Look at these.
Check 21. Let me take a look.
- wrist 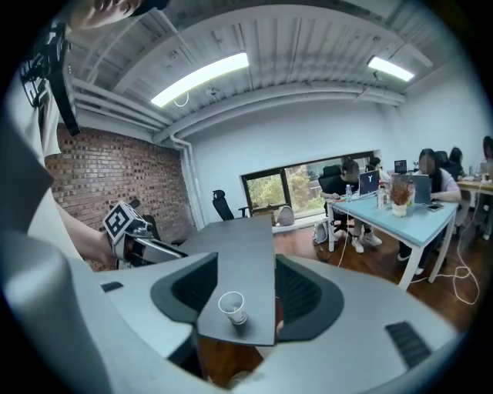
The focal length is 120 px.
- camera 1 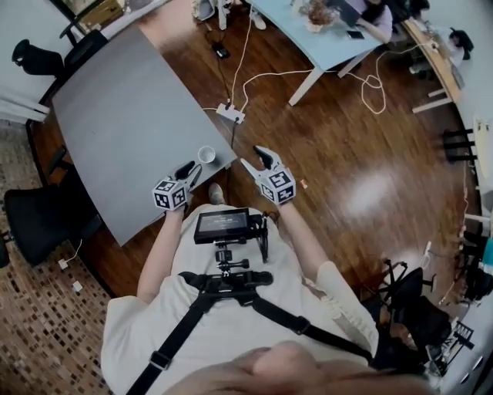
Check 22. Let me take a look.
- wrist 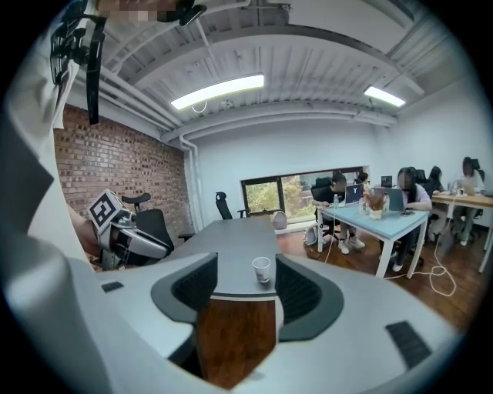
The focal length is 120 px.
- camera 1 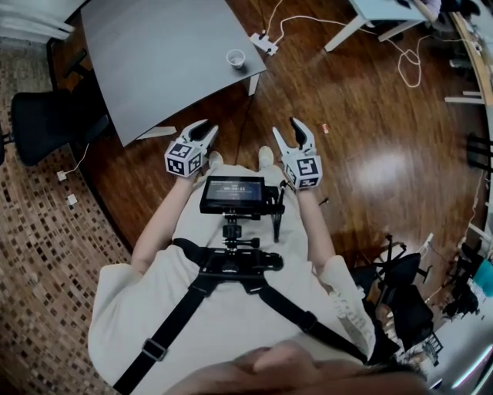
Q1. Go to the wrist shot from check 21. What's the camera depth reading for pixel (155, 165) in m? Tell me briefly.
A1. Pixel (155, 165) appears at a camera distance of 1.78 m.

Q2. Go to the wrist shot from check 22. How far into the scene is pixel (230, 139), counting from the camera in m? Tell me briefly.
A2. The distance between the lens and pixel (230, 139) is 2.50 m.

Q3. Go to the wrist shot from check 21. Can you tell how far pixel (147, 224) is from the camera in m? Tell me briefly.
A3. The scene depth at pixel (147, 224) is 0.23 m.

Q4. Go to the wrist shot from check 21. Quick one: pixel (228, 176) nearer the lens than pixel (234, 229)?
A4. No

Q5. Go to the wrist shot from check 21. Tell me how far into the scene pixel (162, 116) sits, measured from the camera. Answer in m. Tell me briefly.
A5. Pixel (162, 116) lies at roughly 1.48 m from the camera.

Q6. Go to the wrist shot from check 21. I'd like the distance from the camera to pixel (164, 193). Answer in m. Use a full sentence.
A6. Seen from the camera, pixel (164, 193) lies at a depth of 1.92 m.

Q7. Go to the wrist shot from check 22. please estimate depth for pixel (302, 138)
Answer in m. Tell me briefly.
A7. The z-distance from the camera to pixel (302, 138) is 2.39 m.

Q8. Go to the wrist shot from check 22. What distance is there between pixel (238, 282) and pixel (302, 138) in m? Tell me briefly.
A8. The estimated distance from pixel (302, 138) to pixel (238, 282) is 2.91 m.

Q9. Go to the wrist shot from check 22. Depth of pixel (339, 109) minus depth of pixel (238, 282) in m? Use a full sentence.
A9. The front-to-back separation from pixel (238, 282) back to pixel (339, 109) is 1.17 m.

